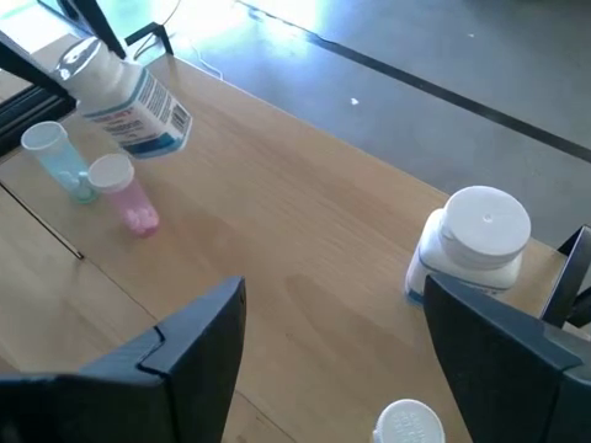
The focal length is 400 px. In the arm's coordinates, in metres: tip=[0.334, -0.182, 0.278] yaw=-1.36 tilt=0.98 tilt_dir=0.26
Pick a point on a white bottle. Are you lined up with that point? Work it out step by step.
White bottle: pixel (477, 229)
Spot straight below the gripper: (339, 398)
Offset right in the picture ~ 0.065 m
Offset up in the picture ~ 0.054 m
Picture right, in the arm's axes = (cos(yaw), sin(yaw)) = (cos(-1.36), sin(-1.36)) = (0.209, -0.978)
Picture up, in the arm's axes = (-sin(yaw), cos(yaw)) = (0.978, 0.209)
Move = offset right * picture right + offset up * picture up = 0.065 * (0.209, -0.978) + 0.054 * (0.978, 0.209) = (0.066, -0.052) m
Target = tip + move = (0.334, -0.182) + (0.066, -0.052) = (0.400, -0.234) m
Distance to move = sqrt(0.066**2 + (-0.052)**2) = 0.084 m
Lined up (within 0.02 m)? 0.084 >= 0.02, so no
